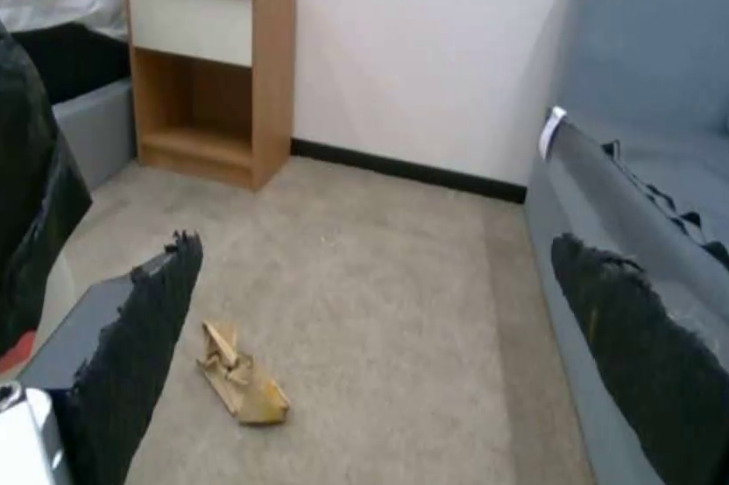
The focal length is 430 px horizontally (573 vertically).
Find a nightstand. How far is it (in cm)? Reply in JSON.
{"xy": [212, 37], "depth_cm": 116.3}
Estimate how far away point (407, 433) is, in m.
0.66
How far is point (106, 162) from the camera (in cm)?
121.2
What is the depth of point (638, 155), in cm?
70.1
